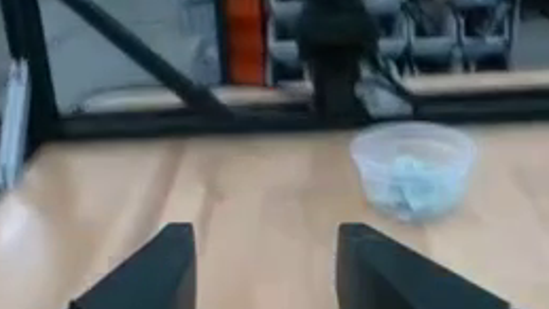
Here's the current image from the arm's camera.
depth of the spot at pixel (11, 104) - 75.6 centimeters.
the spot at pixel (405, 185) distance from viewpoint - 60.7 centimeters.
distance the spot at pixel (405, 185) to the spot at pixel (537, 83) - 36.4 centimeters.
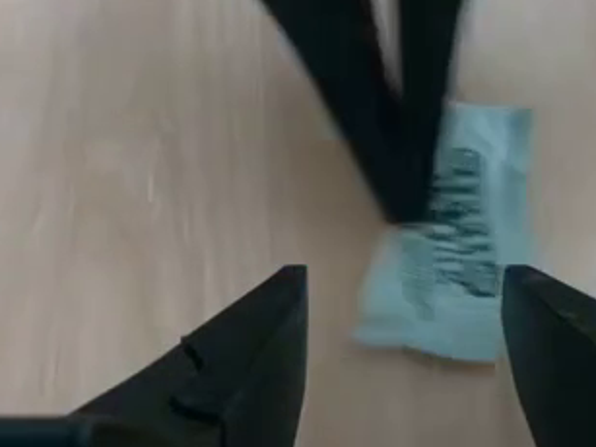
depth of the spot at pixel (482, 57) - 14.8 centimeters.
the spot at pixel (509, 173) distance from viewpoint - 13.2 centimeters.
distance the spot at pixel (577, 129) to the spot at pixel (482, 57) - 2.9 centimeters.
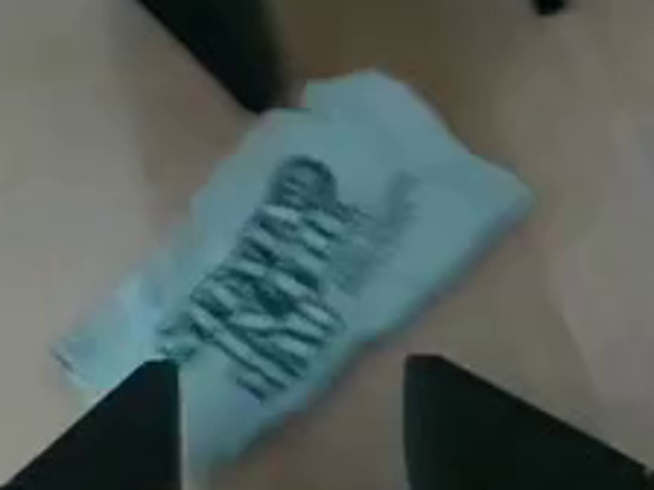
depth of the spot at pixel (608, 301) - 11.6 centimeters.
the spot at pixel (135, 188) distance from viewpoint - 14.0 centimeters.
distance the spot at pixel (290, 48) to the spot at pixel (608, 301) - 5.7 centimeters.
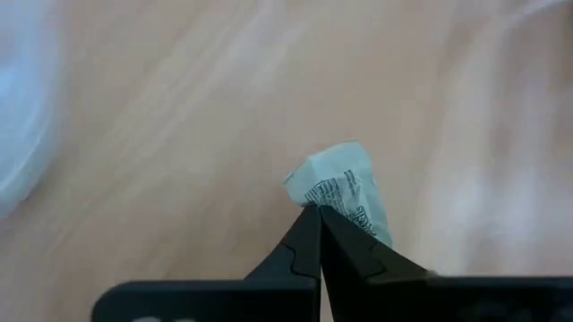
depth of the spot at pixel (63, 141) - 11.0 centimeters.
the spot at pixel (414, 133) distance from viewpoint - 17.4 centimeters.
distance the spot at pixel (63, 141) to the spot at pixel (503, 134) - 25.7 centimeters.
